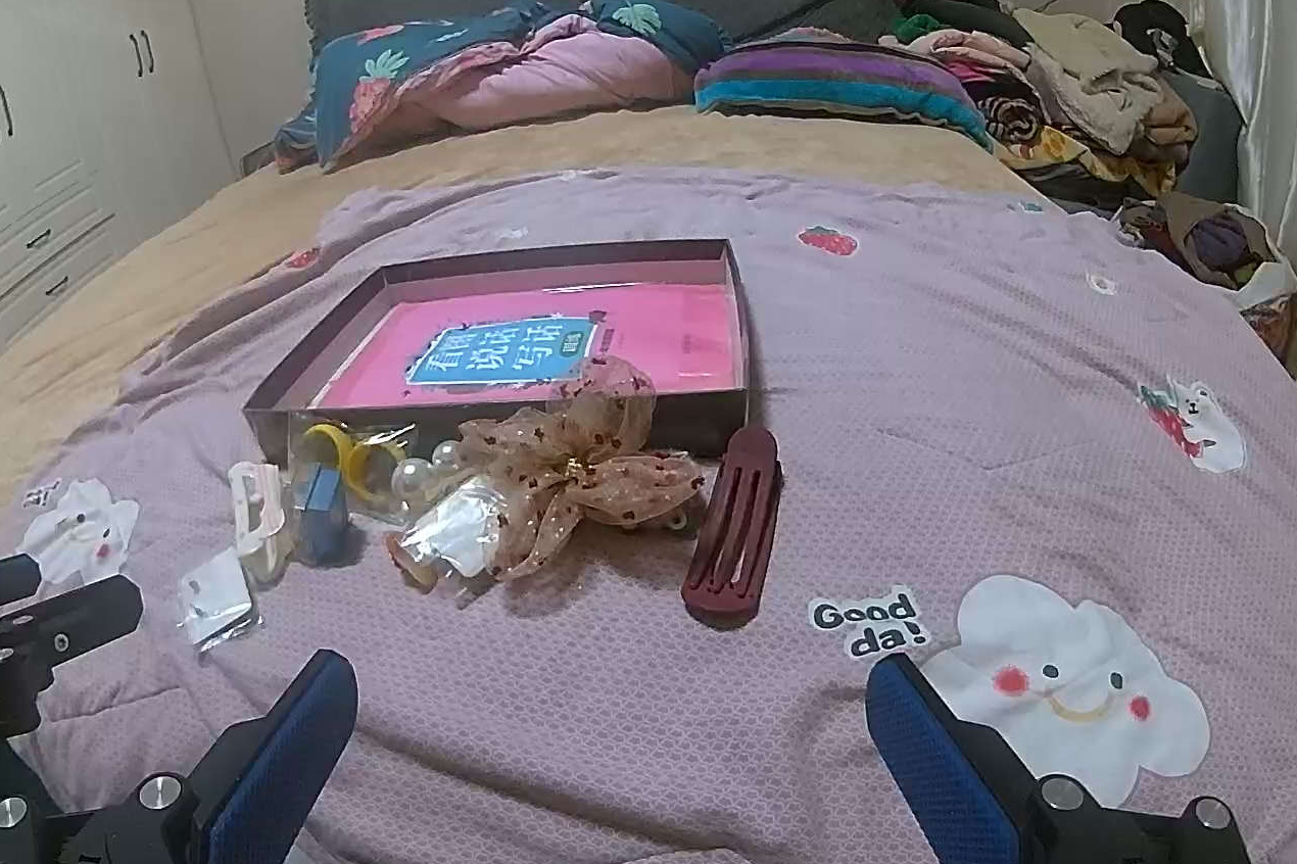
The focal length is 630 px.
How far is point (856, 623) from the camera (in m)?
0.236
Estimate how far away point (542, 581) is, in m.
0.271
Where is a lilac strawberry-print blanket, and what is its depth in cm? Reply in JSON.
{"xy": [597, 816], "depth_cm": 19.7}
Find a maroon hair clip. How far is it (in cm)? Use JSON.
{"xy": [722, 586], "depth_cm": 25.4}
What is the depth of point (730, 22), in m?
1.604
